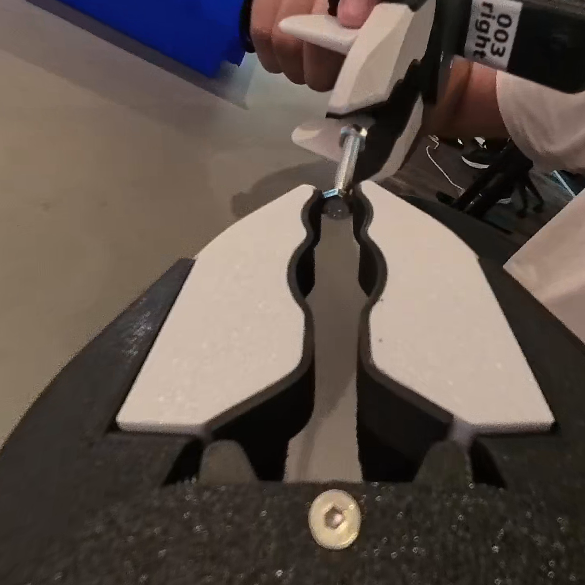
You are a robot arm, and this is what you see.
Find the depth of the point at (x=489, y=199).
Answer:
226.0cm
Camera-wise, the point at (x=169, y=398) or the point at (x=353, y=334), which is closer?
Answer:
the point at (x=169, y=398)
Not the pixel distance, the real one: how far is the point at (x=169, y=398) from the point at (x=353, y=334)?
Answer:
23.0cm
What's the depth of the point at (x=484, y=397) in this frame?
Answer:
6.7cm
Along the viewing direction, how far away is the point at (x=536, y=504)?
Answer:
5.2cm
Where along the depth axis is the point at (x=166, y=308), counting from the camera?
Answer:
8.7cm
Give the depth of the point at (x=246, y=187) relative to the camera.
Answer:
33.6cm
